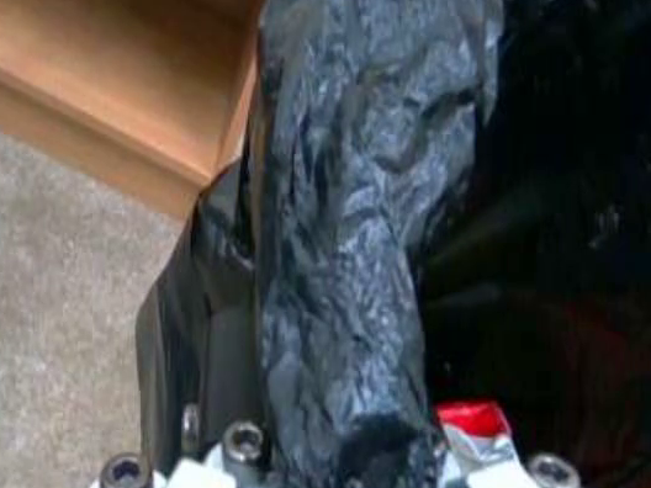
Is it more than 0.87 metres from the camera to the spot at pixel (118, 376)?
No
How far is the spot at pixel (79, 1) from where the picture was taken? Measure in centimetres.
About 70.6 centimetres
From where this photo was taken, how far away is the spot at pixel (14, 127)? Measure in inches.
About 24.4 inches
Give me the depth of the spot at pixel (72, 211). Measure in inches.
About 24.0 inches
